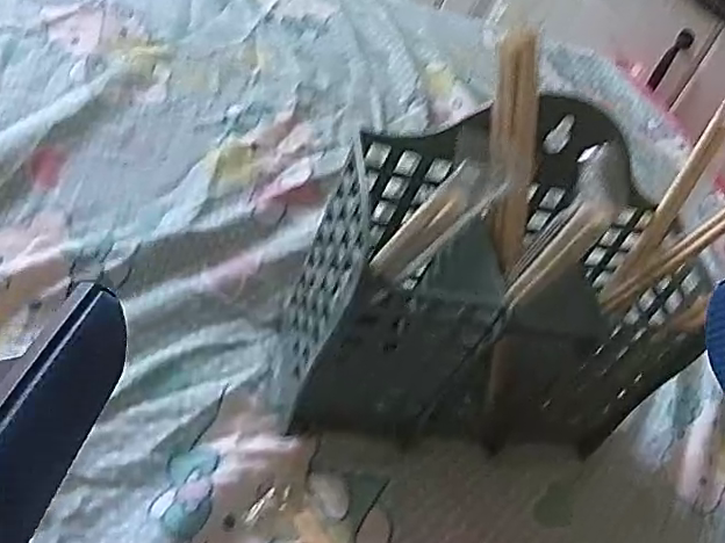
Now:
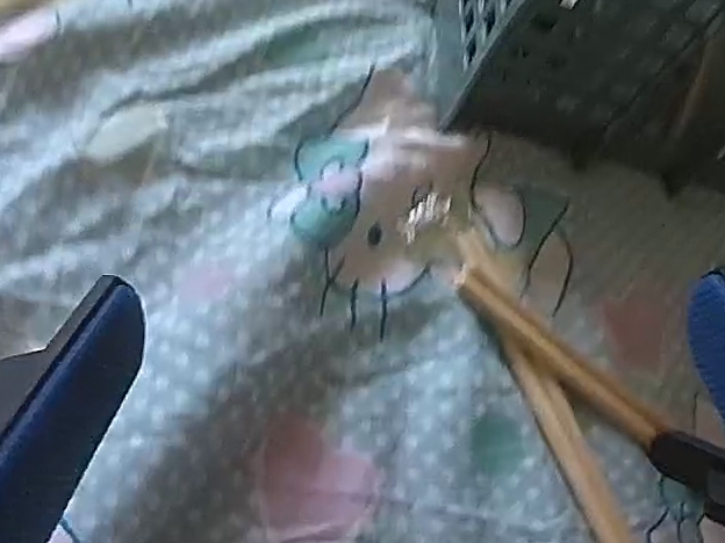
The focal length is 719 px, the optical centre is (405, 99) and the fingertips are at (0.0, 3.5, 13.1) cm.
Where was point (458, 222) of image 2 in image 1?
[295, 506]
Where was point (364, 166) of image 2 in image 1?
[215, 475]
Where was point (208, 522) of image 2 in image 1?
out of view
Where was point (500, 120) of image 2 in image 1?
[331, 420]
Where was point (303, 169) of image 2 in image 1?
[174, 476]
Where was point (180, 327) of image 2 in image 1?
out of view
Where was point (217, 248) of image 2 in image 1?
[114, 538]
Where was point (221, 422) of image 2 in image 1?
out of view
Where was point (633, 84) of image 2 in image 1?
[433, 385]
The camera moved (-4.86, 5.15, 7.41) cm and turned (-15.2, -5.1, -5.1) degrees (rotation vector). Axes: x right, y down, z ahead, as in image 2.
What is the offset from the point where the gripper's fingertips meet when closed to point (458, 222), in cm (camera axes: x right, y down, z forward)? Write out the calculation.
Match in image 1: (295, 506)
Lens distortion: too large to triangulate
Estimated depth ≈ 22.4 cm
Right of the camera = (x − centre x) × depth ÷ focal length = (458 − 405) × 22.4 ÷ 719 = 1.7 cm
Down from the camera = (y − centre y) × depth ÷ focal length = (222 − 99) × 22.4 ÷ 719 = 3.8 cm
Offset = (right, down, depth) − fingertips = (1.7, 3.8, 22.4) − (0.0, 3.5, 13.1) = (1.7, 0.3, 9.3) cm
Would the fingertips close on that exact spot? no
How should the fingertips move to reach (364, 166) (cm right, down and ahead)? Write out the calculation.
Match in image 1: (215, 475)
Lens distortion: too large to triangulate
Estimated depth ≈ 21.0 cm
Right of the camera = (x − centre x) × depth ÷ focal length = (364 − 405) × 21.0 ÷ 719 = -1.2 cm
Down from the camera = (y − centre y) × depth ÷ focal length = (166 − 99) × 21.0 ÷ 719 = 2.0 cm
Offset = (right, down, depth) − fingertips = (-1.2, 2.0, 21.0) − (0.0, 3.5, 13.1) = (-1.2, -1.5, 7.9) cm
Would the fingertips close on that exact spot? no
